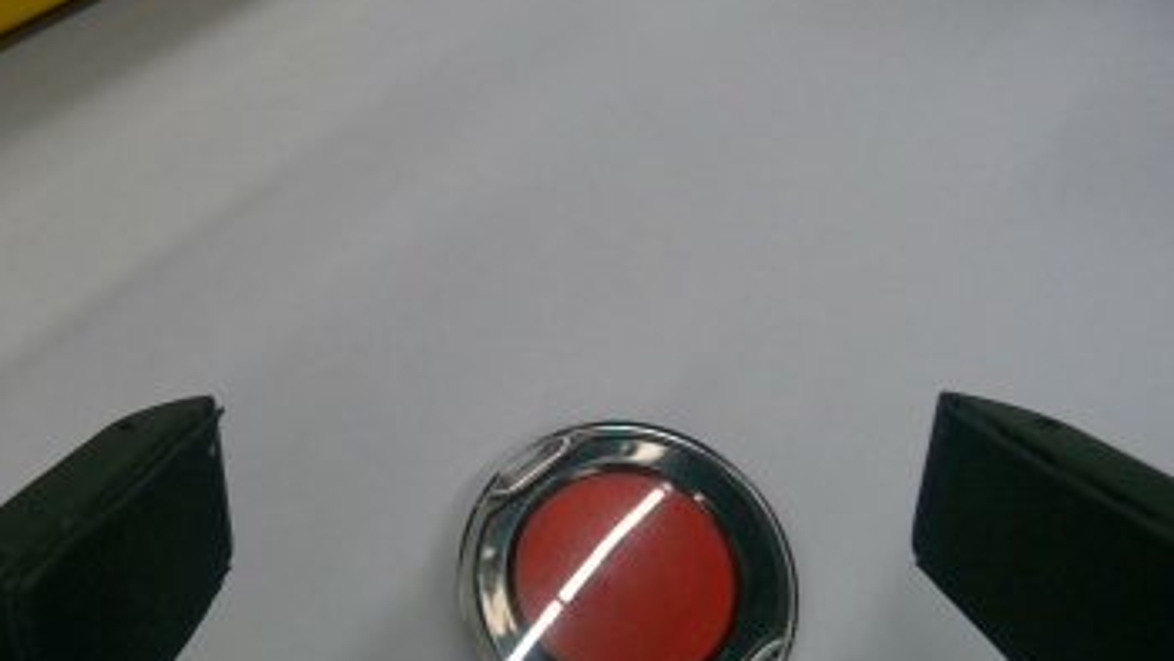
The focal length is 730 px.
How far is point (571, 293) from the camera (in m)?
0.177
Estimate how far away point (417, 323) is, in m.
0.174
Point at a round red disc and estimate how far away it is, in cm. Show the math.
Location: (622, 575)
Edge pixels: (545, 500), (702, 657)
Size in the image = √((702 − 545)² + (657 − 500)²) = 222 px
Actual size ≈ 3.9 cm
Depth = focal length × actual size ÷ size in the image = 730 × 3.9 ÷ 222 = 12.8 cm
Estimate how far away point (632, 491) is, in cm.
14.1
